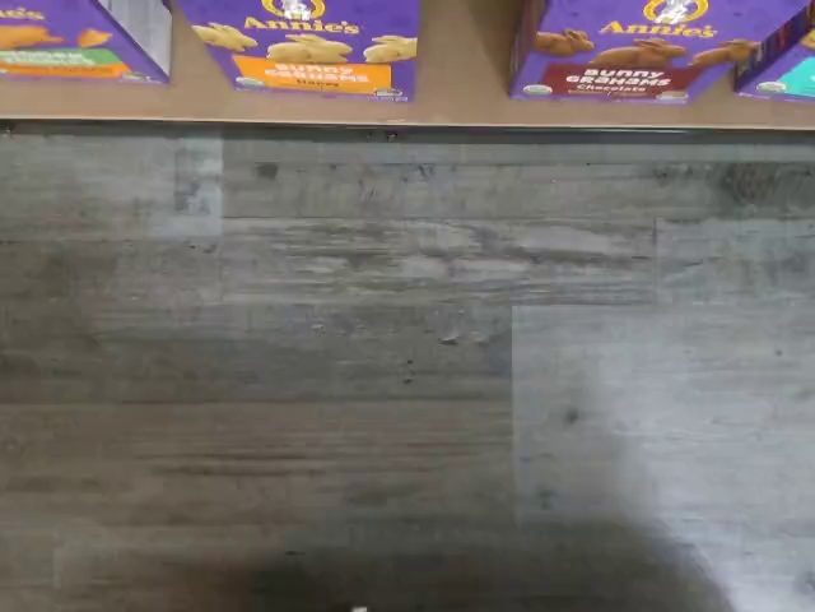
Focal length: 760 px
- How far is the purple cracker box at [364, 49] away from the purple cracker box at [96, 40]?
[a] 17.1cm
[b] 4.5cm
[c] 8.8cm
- a
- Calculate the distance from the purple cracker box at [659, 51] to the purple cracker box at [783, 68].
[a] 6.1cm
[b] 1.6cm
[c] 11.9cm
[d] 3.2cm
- c
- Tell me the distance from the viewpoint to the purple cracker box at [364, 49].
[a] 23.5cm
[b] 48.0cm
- b
